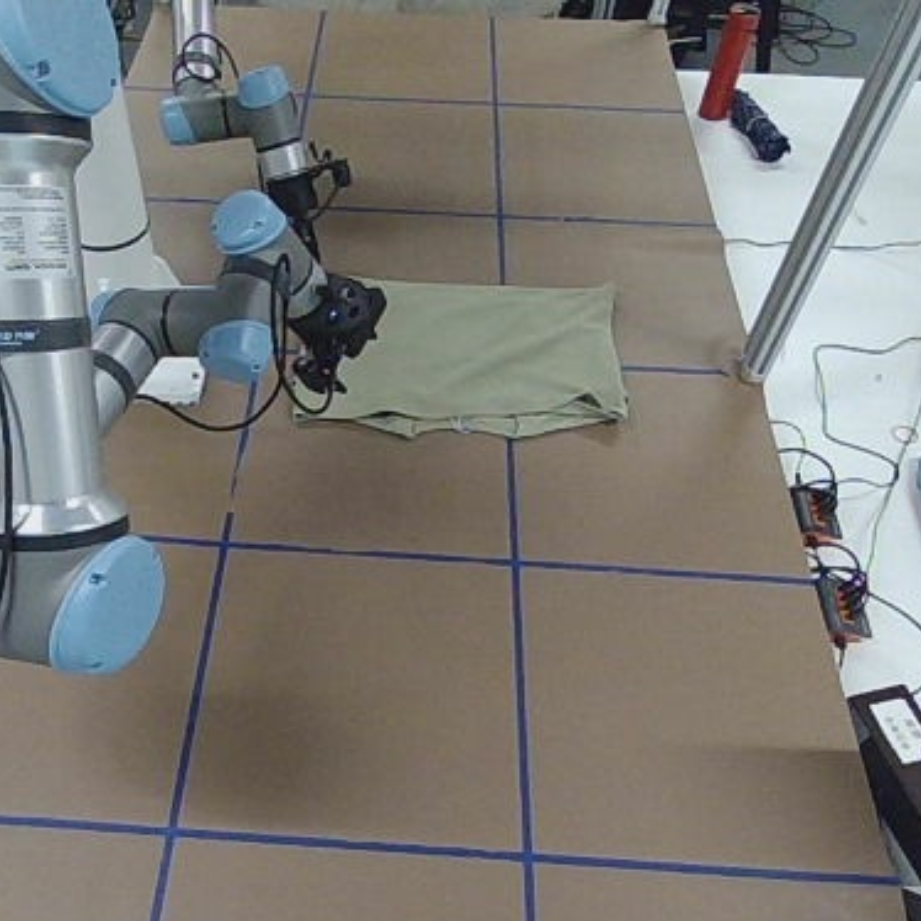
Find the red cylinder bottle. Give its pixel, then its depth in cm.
(735, 38), 195.4 cm
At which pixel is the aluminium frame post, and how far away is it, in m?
(914, 38), 1.012 m
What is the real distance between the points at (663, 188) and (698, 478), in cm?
75.1
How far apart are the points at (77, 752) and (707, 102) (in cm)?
199.2
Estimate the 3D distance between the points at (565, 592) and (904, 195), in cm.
139.8
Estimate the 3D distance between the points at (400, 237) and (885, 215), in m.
1.046
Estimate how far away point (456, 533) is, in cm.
126.3
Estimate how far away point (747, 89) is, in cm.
212.8
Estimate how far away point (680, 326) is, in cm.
150.9
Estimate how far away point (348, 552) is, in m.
1.241
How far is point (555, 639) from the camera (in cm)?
116.4
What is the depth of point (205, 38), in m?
1.511
